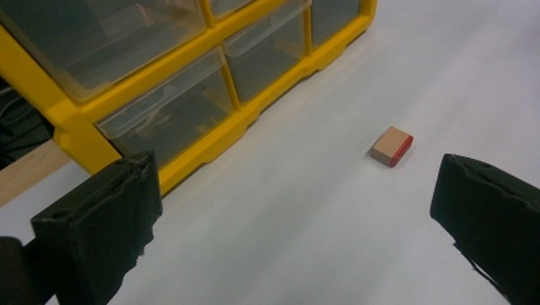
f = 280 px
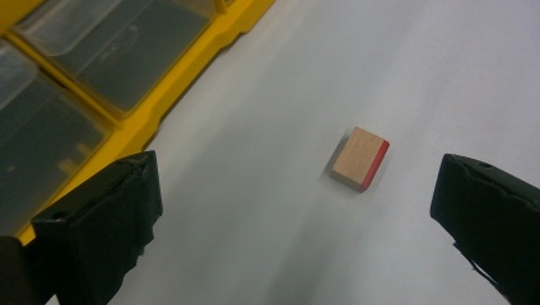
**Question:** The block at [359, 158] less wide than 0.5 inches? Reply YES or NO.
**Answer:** NO.

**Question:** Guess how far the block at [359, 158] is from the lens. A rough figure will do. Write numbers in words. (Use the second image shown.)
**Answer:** Seven inches.

